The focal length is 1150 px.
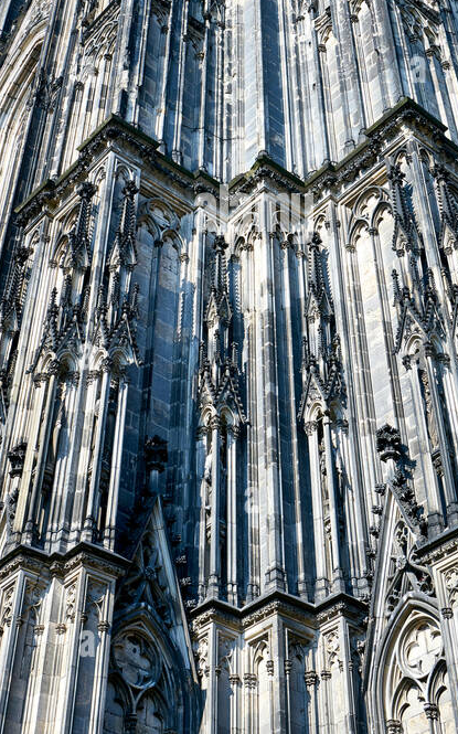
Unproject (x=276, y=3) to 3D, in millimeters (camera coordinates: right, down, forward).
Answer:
(931, -7138, 22035)

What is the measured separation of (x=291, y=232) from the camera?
58.0ft

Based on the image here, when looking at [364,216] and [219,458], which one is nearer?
[219,458]

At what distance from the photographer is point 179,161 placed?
61.2ft

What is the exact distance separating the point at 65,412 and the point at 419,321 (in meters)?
4.55

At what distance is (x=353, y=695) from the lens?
41.5 ft

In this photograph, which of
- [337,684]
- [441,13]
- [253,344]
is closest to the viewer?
[337,684]

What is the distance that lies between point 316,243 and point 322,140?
8.59 feet

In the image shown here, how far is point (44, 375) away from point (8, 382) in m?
2.58

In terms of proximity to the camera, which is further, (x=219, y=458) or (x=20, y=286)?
(x=20, y=286)

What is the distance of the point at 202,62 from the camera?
2085cm

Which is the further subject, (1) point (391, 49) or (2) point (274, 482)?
(1) point (391, 49)

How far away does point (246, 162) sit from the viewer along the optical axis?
19051 millimetres

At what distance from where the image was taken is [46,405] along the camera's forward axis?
14312 millimetres

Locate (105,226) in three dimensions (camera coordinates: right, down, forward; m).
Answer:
(-1.78, -2.02, 16.44)

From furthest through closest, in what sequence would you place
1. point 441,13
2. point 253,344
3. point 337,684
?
1. point 441,13
2. point 253,344
3. point 337,684

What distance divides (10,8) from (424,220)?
28087 millimetres

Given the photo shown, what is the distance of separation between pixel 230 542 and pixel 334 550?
1252mm

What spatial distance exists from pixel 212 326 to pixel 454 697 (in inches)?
246

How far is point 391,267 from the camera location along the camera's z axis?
1614 centimetres

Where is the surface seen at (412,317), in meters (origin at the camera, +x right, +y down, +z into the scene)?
(2.32, -0.63, 14.49)

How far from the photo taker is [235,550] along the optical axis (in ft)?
45.7

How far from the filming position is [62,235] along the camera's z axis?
56.6 ft
